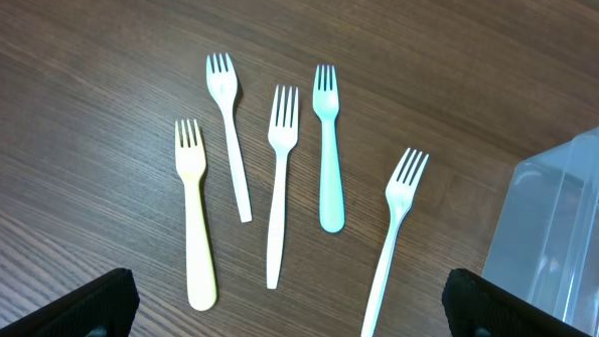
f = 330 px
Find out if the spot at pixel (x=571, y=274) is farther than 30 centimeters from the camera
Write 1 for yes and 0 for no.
0
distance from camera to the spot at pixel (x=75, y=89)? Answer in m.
0.294 meters
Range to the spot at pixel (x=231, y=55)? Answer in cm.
32.3 centimeters
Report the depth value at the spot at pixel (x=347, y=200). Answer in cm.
30.0 centimeters
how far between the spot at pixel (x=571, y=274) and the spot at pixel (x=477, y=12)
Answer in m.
0.303 meters
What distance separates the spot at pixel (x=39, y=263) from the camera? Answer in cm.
25.4 centimeters
